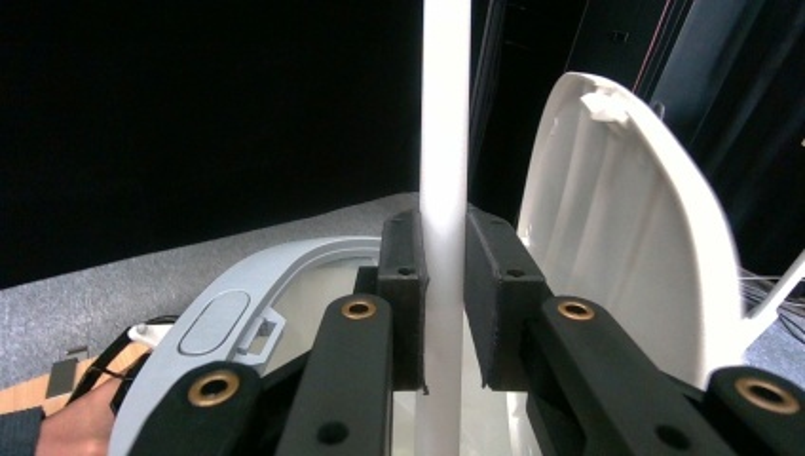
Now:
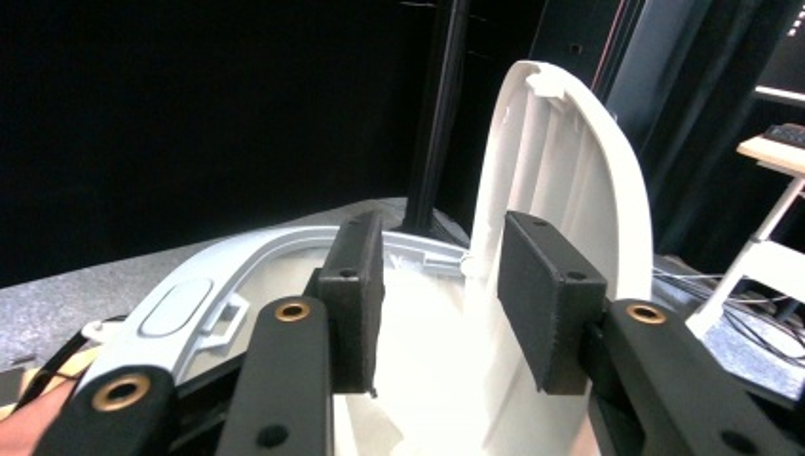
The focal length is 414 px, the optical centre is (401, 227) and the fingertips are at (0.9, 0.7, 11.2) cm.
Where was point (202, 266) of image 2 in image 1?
[239, 278]
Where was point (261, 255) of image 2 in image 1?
[297, 267]
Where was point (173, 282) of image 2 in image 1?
[212, 295]
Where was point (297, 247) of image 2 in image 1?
[331, 259]
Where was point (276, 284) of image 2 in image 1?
[312, 296]
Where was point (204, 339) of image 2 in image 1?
[241, 357]
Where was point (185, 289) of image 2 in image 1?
[222, 304]
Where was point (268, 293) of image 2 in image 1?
[305, 306]
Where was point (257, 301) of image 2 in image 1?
[293, 315]
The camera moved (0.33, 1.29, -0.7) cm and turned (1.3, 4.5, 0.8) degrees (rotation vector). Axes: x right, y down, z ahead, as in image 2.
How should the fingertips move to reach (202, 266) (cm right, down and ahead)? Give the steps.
Match in image 1: (239, 278)
Lens distortion: small
Corrected for the turn = (239, 278) rotated by (-1.3, -4.5, -0.8) degrees = (200, 292)
Disparity in y = 292 - 266 = 26 px
Pixels from centre = 292 - 227 = 65 px
Depth = (focal length · move down - pixels from centre · move ahead) / disparity = (414 · 1.29 - 65 · (-0.7)) / 26 = (534.06 - (-45.5)) / 26 = 579.56 / 26 = 22.3 cm
Right of the camera = (x - centre x) · depth / focal length = (202 - 401) · 22.3 / 414 = -10.7 cm
Down from the camera = (y - centre y) · depth / focal length = (266 - 227) · 22.3 / 414 = 2.1 cm
From the fingertips = (right, down, depth) - fingertips = (-10.7, 2.1, 22.3) - (0.9, 0.7, 11.2) = (-11.6, 1.4, 11.1) cm
Between the fingers? no
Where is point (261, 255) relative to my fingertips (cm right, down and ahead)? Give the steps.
Match in image 1: (297, 267)
Lens distortion: small
Corrected for the turn = (297, 267) rotated by (-1.3, -4.5, -0.8) degrees = (262, 279)
Disparity in y = 279 - 255 = 24 px
Pixels from centre = 279 - 227 = 52 px
Depth = (focal length · move down - pixels from centre · move ahead) / disparity = (414 · 1.29 - 52 · (-0.7)) / 24 = (534.06 - (-36.4)) / 24 = 570.46 / 24 = 23.8 cm
Right of the camera = (x - centre x) · depth / focal length = (261 - 401) · 23.8 / 414 = -8.0 cm
Down from the camera = (y - centre y) · depth / focal length = (255 - 227) · 23.8 / 414 = 1.6 cm
From the fingertips = (right, down, depth) - fingertips = (-8.0, 1.6, 23.8) - (0.9, 0.7, 11.2) = (-8.9, 0.9, 12.6) cm
Between the fingers? no
